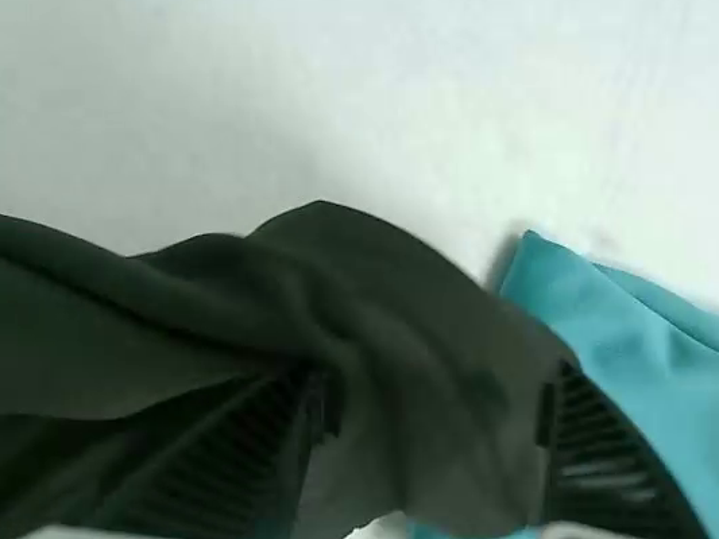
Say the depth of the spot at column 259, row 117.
Around 22.4 centimetres.
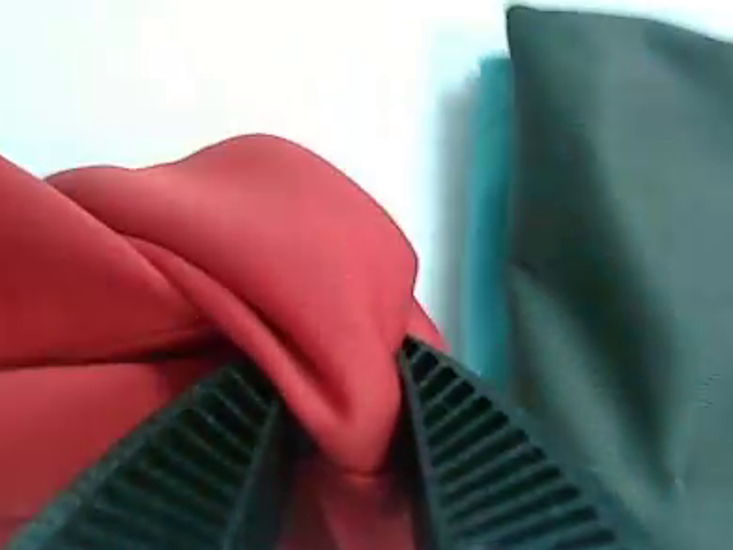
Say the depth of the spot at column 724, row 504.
Around 17.8 centimetres.
